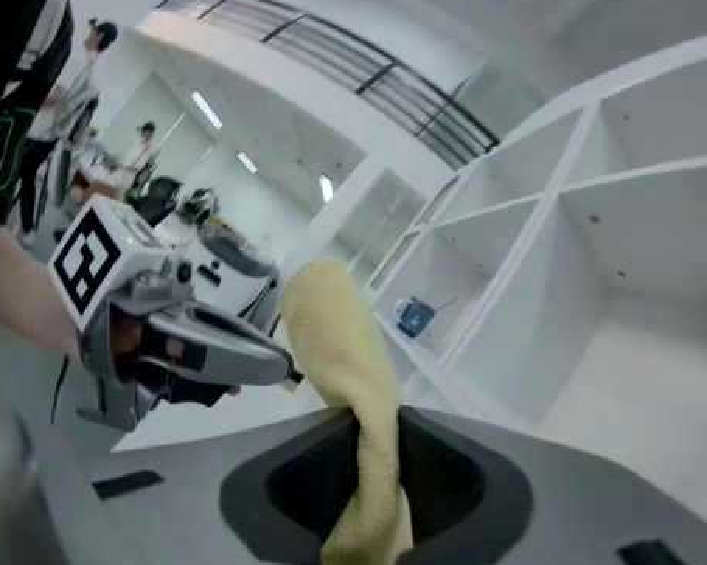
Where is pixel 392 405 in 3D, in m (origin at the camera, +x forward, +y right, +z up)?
(0.094, 0.016, -0.054)

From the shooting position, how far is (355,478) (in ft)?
0.30

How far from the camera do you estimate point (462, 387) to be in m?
0.23

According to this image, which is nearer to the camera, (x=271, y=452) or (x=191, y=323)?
(x=271, y=452)

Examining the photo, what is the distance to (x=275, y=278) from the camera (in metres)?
1.85

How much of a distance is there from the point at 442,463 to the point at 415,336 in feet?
1.76

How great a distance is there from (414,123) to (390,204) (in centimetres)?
102.2

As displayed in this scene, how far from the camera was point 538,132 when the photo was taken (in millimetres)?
431

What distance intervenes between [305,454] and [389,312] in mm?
615

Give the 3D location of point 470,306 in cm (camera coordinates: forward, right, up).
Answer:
(66.7, 36.2, -7.4)

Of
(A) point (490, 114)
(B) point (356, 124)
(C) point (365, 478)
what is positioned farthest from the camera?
(A) point (490, 114)

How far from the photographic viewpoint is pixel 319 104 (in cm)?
211.1

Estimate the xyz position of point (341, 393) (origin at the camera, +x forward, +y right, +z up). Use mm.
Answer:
(100, -7, -50)

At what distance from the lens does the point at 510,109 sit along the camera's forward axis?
8.156 feet

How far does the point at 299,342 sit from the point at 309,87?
9.598ft

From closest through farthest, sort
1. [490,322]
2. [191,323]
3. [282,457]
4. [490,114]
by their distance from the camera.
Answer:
1. [282,457]
2. [191,323]
3. [490,322]
4. [490,114]

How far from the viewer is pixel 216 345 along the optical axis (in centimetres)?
15.3

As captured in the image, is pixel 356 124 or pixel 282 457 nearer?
pixel 282 457

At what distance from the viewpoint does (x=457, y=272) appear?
2.232 feet

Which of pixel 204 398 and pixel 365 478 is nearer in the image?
pixel 365 478

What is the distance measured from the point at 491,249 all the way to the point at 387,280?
308 mm

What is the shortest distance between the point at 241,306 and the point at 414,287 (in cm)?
117.9

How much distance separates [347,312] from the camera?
11.0 centimetres
